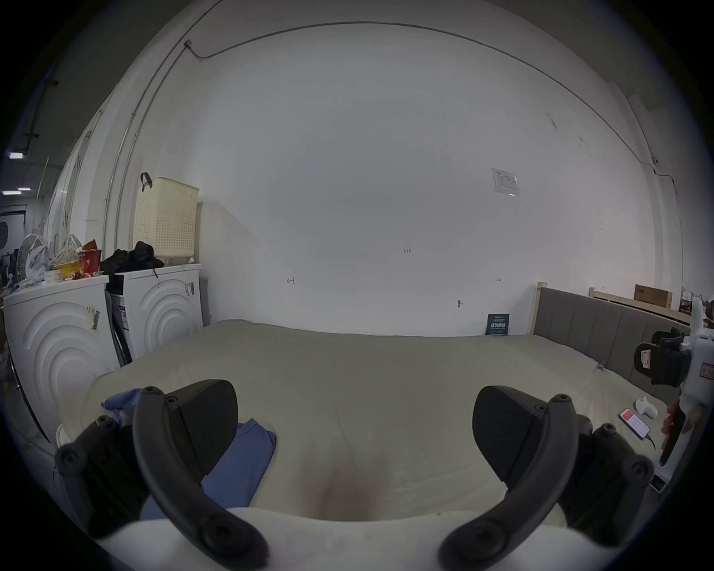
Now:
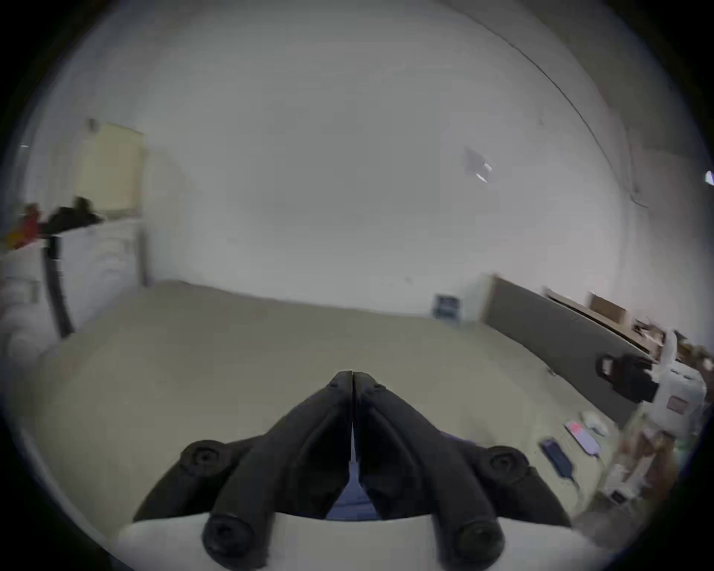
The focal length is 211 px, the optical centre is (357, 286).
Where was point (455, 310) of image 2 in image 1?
[506, 326]
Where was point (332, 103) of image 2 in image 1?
[363, 149]
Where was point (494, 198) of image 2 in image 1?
[525, 210]
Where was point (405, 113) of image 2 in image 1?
[428, 146]
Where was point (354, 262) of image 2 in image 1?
[406, 291]
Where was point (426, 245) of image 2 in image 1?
[470, 267]
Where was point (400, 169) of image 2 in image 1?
[435, 200]
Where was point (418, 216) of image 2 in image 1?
[459, 241]
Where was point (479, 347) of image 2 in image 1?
[532, 356]
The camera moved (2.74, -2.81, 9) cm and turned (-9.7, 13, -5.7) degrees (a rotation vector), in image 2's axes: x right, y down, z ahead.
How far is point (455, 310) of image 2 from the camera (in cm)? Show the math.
Match in image 1: (506, 326)
Lens distortion: too large to triangulate
Depth ≈ 127.1 cm
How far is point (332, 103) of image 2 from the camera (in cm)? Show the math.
Match in image 1: (363, 149)
Lens distortion: too large to triangulate
Depth ≈ 78.9 cm
